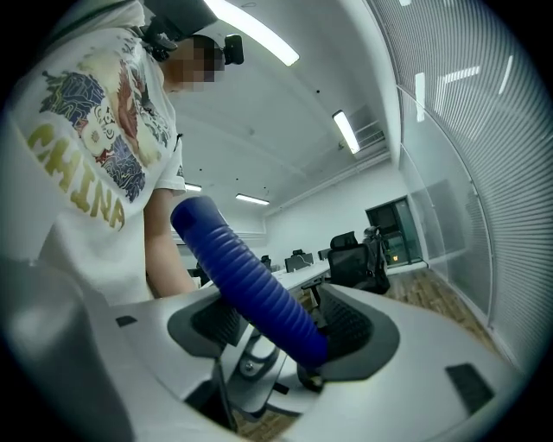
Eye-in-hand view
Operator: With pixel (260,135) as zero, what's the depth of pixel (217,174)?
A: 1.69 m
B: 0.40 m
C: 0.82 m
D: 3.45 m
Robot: C: 0.82 m
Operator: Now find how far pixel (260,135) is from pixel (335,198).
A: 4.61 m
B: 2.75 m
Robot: B: 2.75 m
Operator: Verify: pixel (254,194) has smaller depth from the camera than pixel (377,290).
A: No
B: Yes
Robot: A: No
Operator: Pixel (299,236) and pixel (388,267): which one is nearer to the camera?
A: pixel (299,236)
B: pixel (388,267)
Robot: B: pixel (388,267)
